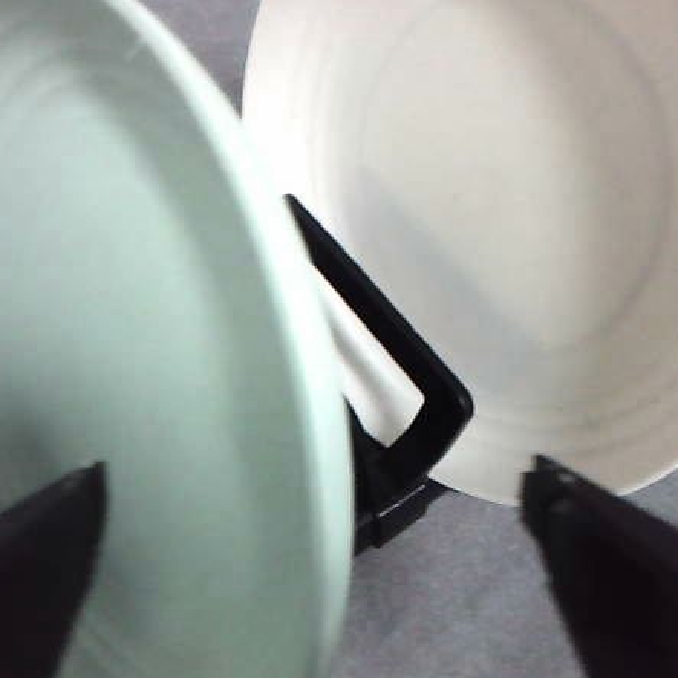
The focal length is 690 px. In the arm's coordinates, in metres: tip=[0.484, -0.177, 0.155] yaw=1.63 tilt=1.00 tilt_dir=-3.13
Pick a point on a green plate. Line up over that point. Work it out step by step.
Green plate: pixel (92, 340)
Where the gripper would land: (316, 481)
Gap right in the image ≈ -0.056 m
Gap up in the image ≈ 0.049 m
Image right, in the arm's axes = (cos(yaw), sin(yaw)) = (cos(1.63), sin(1.63)) = (-0.059, 0.998)
Image up, in the arm's axes = (-sin(yaw), cos(yaw)) = (-0.998, -0.059)
Move = gap right · image right + gap up · image up = -0.056 · (-0.059, 0.998) + 0.049 · (-0.998, -0.059) = (-0.046, -0.059) m
Goal = tip + move = (0.484, -0.177) + (-0.046, -0.059) = (0.438, -0.236) m
Length of the move = √((-0.046)² + (-0.059)²) = 0.075 m
Lined up already (within 0.02 m)? 0.075 ≥ 0.02, so no
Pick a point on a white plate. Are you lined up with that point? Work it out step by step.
White plate: pixel (534, 233)
Where the gripper would land: (316, 481)
Gap right in the image ≈ 0.070 m
Gap up in the image ≈ 0.100 m
Image right, in the arm's axes = (cos(yaw), sin(yaw)) = (cos(1.63), sin(1.63)) = (-0.059, 0.998)
Image up, in the arm's axes = (-sin(yaw), cos(yaw)) = (-0.998, -0.059)
Move = gap right · image right + gap up · image up = 0.070 · (-0.059, 0.998) + 0.100 · (-0.998, -0.059) = (-0.104, 0.064) m
Goal = tip + move = (0.484, -0.177) + (-0.104, 0.064) = (0.380, -0.113) m
Length of the move = √((-0.104)² + 0.064²) = 0.122 m
Lined up (within 0.02 m)? 0.122 ≥ 0.02, so no
